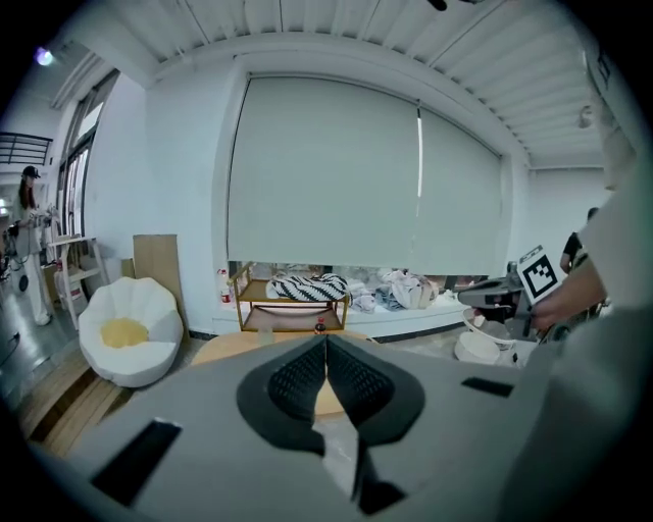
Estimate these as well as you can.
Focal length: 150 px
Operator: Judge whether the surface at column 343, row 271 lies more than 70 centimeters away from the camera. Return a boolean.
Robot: True
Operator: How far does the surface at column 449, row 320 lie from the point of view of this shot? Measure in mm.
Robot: 1508 millimeters.
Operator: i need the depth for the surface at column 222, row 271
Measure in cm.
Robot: 113.3 centimeters.
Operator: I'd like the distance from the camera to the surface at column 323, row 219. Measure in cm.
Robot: 126.5 centimeters.
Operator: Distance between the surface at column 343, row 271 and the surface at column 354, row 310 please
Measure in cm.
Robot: 42.3 centimeters.
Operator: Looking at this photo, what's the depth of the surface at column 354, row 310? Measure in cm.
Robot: 132.3 centimeters.
